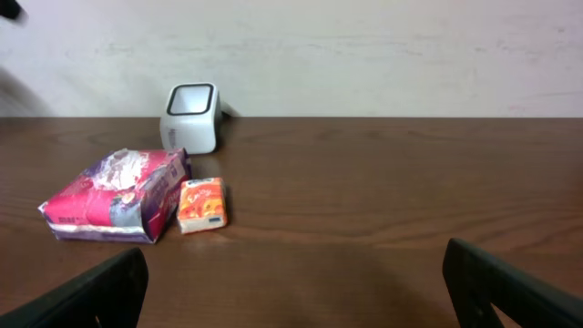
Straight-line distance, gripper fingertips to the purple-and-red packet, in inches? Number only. 10.6
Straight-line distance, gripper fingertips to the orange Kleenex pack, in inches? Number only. 9.8
